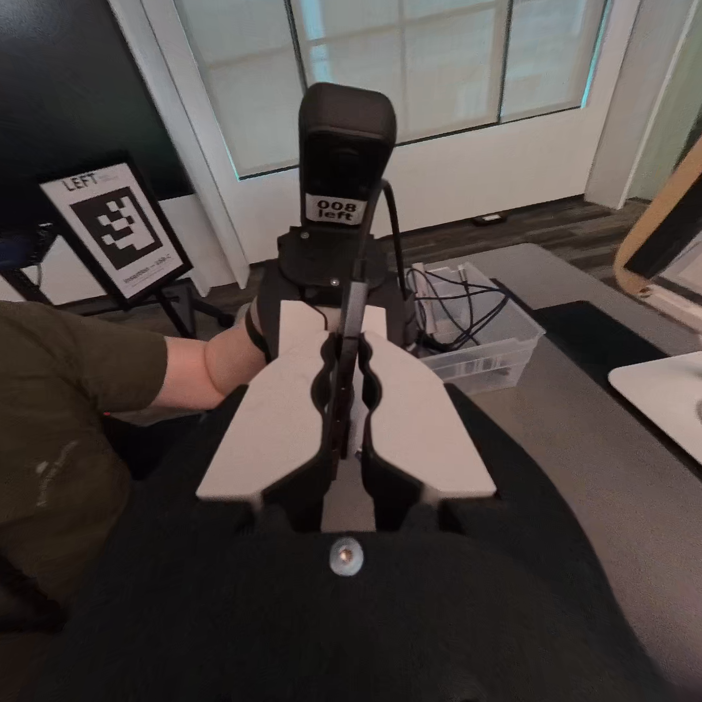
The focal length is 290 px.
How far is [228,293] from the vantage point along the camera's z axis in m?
2.611

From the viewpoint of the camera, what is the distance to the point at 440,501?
6.3 cm

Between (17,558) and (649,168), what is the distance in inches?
160.59

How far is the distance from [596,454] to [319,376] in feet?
1.242

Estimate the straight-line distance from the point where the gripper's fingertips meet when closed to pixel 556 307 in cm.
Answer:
54.1

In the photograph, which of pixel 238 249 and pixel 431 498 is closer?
pixel 431 498

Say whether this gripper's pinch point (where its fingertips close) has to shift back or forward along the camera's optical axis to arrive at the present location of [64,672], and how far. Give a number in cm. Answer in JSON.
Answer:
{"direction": "back", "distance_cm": 10.4}

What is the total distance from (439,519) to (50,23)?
159.2cm

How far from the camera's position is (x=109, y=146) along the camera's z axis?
1.070m

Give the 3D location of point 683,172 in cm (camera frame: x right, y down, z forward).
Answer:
(33.8, -18.2, 29.9)

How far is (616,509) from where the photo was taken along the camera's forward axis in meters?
0.284

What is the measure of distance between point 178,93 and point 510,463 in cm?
305.9

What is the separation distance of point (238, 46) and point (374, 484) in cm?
306.4

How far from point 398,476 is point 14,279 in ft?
6.840

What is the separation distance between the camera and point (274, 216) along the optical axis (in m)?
2.674

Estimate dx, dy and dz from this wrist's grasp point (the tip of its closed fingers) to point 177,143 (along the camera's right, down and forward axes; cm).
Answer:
(-119.1, -141.9, 188.0)

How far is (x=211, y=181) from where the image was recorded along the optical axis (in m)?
2.407

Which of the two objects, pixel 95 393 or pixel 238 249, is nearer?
pixel 95 393

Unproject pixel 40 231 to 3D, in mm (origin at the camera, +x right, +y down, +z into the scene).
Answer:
(-1296, -498, 1229)

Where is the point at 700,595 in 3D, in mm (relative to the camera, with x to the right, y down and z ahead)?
(276, 192, 232)

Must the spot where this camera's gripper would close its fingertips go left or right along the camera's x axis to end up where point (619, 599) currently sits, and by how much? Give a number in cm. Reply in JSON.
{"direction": "right", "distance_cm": 21.8}

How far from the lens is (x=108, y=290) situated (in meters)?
0.708

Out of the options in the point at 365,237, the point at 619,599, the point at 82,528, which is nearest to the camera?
the point at 365,237

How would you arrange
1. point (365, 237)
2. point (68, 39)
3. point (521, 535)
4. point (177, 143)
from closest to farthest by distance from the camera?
point (521, 535)
point (365, 237)
point (68, 39)
point (177, 143)

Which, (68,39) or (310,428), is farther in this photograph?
(68,39)

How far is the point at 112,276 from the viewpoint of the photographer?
2.335 ft

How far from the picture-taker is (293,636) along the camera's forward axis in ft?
0.137
